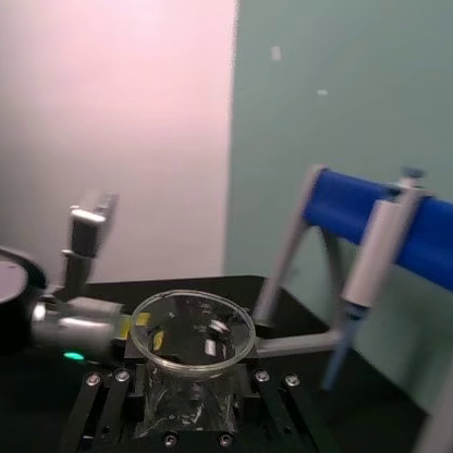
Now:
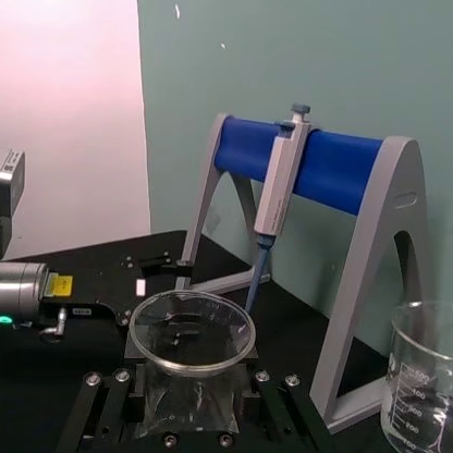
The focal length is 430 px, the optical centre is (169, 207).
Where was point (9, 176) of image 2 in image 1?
[100, 219]
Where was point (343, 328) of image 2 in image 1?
[449, 433]
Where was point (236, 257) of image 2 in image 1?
[314, 316]
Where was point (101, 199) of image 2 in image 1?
[177, 234]
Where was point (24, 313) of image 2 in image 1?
[95, 351]
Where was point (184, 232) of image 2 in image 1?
[259, 279]
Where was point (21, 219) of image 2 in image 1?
hidden
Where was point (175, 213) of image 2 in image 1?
[253, 259]
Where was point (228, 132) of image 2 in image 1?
[323, 185]
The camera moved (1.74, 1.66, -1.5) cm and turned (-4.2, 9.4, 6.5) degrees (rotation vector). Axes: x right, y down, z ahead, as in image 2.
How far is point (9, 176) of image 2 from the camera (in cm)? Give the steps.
Same point in image 1: (100, 219)
Lens distortion: small
Corrected for the turn = (100, 219) rotated by (4.2, -9.4, -6.5) degrees = (25, 199)
Parallax in y = 199 - 176 = 23 px
Pixels from centre = 199 - 207 = -8 px
Depth = (focal length * move down - pixels from centre * move ahead) / parallax = (430 * 1.66 - (-8) * (-1.5)) / 23 = (713.8 - 12) / 23 = 701.8 / 23 = 30.5 cm
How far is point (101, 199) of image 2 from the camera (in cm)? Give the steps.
Same point in image 1: (177, 234)
Lens distortion: small
Corrected for the turn = (177, 234) rotated by (4.2, -9.4, -6.5) degrees = (107, 205)
Parallax in x = 107 - 101 = 6 px, too small to triangulate
Depth by eye ~ 114.4 cm
